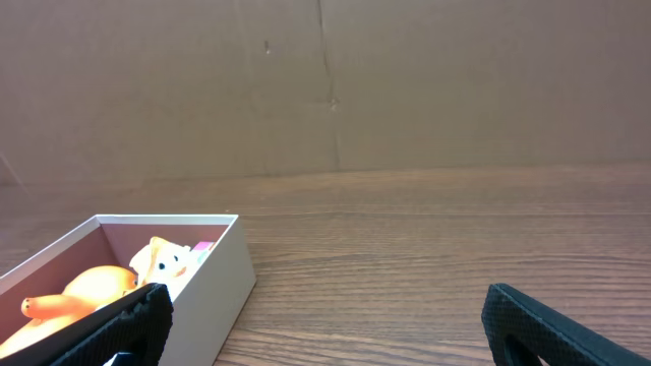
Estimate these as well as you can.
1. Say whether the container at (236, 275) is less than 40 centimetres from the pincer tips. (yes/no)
Yes.
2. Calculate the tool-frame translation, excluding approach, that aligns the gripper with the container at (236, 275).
8.9 centimetres left; 15.6 centimetres down.
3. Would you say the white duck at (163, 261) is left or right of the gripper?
Left.
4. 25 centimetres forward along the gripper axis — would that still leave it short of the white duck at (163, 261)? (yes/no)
No.
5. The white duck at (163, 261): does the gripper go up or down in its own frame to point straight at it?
Down.
